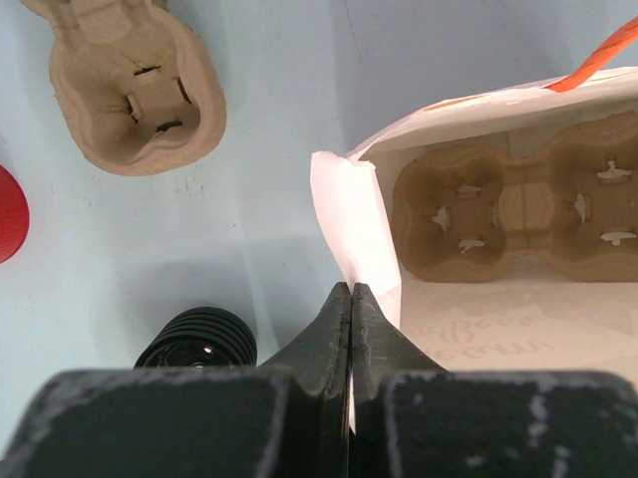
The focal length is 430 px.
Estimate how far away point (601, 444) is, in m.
0.030
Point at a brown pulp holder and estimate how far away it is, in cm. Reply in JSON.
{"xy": [133, 75], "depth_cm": 33.0}
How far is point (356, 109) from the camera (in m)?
0.370
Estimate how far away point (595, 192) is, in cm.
27.3
